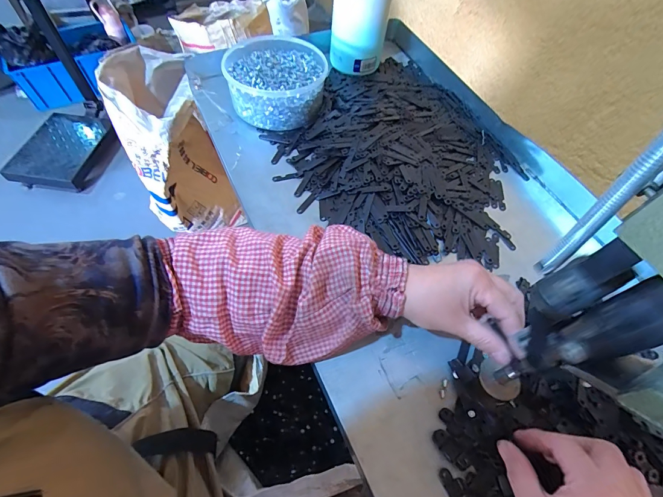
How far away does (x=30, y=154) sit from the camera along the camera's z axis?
56.44 inches

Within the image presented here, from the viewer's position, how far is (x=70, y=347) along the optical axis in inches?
9.30

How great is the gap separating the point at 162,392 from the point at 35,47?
177.7cm

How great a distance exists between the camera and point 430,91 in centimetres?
57.4

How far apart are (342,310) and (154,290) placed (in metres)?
0.163

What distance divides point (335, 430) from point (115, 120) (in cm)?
99.9

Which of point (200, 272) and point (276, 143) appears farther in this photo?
point (276, 143)

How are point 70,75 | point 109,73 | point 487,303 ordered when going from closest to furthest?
point 487,303, point 109,73, point 70,75

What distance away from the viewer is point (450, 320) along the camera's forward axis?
0.297 m

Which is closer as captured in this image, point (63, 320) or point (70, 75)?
point (63, 320)

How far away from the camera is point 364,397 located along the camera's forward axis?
0.318 m

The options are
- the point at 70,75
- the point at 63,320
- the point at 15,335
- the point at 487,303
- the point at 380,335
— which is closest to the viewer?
the point at 15,335

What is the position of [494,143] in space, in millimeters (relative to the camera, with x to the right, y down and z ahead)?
(251, -162, 517)

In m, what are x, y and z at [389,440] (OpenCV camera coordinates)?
(0.052, 0.172, 0.301)

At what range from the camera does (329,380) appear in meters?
0.322

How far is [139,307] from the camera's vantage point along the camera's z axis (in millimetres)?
270

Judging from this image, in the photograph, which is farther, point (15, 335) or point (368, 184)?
point (368, 184)

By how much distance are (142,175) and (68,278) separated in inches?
37.33

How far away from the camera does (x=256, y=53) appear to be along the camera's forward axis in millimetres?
515

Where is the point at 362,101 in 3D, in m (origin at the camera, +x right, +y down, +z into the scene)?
(0.050, -0.236, 0.538)

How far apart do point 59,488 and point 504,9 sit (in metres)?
1.611

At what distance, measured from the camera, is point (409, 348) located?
1.141 feet

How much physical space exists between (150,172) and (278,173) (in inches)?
30.02
